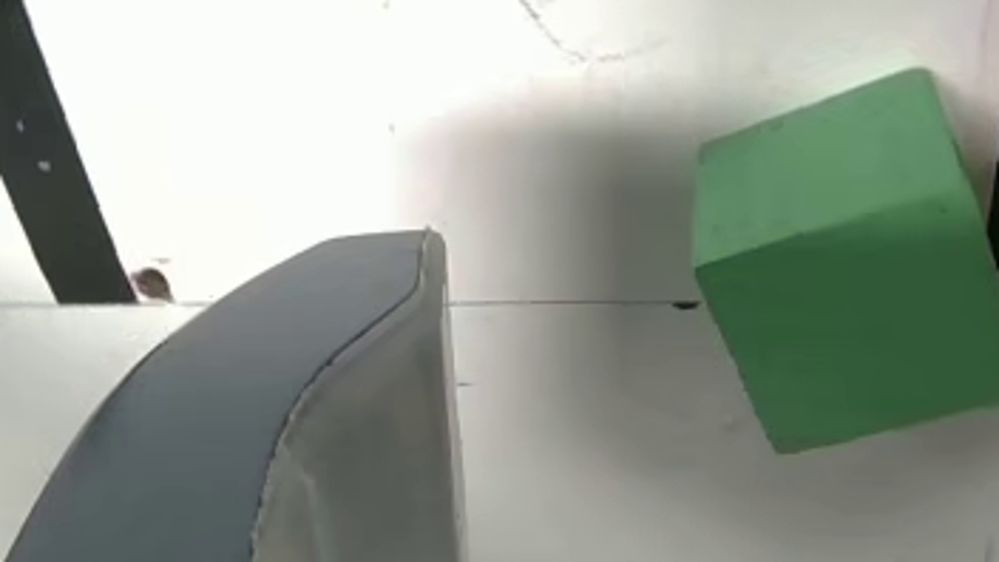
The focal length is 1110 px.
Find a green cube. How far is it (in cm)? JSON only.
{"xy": [841, 245], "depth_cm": 15.6}
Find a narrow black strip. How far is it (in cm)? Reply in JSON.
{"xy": [1, 61], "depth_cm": 21.2}
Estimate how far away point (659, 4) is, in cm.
18.1
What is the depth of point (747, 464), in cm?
23.7
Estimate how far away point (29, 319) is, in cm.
25.2
